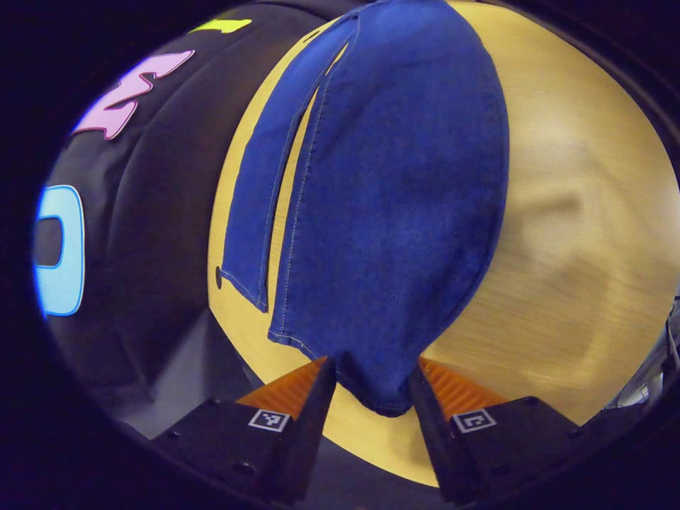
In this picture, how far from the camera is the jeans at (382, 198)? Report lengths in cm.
The jeans at (382, 198) sits about 13.7cm away.
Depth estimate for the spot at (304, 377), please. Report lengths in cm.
I'd estimate 11.1cm.
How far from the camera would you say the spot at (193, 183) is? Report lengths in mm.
Close to 491mm.
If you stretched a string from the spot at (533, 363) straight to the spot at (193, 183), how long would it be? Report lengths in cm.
That's roughly 70.9cm.
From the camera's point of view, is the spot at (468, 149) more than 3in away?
yes
